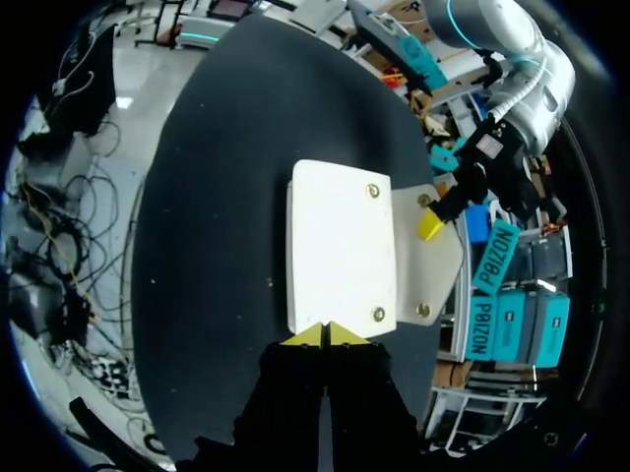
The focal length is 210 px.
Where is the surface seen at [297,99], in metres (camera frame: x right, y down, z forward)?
(-0.048, -0.248, 0.292)

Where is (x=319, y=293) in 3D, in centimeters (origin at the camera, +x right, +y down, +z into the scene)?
(-0.7, 4.8, 20.3)

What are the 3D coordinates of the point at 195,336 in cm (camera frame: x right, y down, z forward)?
(-13.5, 9.5, 17.0)

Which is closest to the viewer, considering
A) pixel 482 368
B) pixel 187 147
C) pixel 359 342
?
pixel 359 342

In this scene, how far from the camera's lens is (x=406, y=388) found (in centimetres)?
39.9

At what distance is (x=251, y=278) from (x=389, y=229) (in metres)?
0.17

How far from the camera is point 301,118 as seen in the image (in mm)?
293

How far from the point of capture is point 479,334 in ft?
2.55

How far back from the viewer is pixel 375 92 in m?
0.47

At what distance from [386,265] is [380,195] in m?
0.09

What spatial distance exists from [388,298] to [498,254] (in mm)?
885

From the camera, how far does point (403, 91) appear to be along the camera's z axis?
1121 mm

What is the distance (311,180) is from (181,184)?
0.14 meters

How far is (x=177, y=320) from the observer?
6.37 inches

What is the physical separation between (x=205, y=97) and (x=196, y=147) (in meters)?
0.09

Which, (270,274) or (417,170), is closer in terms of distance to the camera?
(270,274)

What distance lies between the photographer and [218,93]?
8.09 inches

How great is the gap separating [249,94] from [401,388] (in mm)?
653

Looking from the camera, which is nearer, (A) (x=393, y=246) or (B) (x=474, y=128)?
(A) (x=393, y=246)

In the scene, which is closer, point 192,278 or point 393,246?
point 192,278

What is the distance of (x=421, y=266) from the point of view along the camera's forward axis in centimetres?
24.9

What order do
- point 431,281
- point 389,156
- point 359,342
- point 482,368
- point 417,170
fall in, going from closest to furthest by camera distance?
1. point 359,342
2. point 431,281
3. point 389,156
4. point 417,170
5. point 482,368

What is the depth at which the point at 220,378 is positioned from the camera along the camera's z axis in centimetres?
17.6
